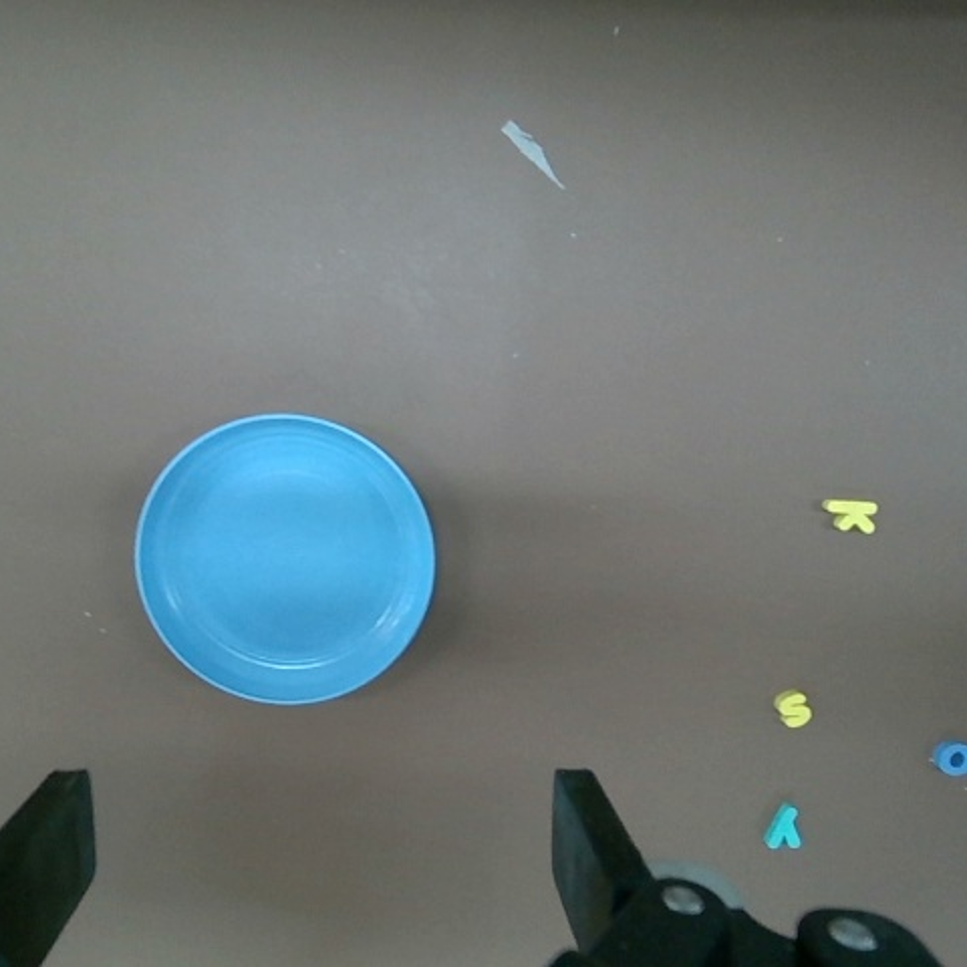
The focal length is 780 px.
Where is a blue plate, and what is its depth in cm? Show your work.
Position in the image: (285, 548)
Endpoints: (135, 560), (434, 560)
Size in the image = 434 - 135 = 299 px
Real size ~ 19.8 cm
Depth = focal length * real size / size in the image = 780 * 19.8 / 299 = 51.7 cm
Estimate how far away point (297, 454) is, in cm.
52.1
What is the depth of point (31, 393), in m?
0.524
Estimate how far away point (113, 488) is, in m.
0.534
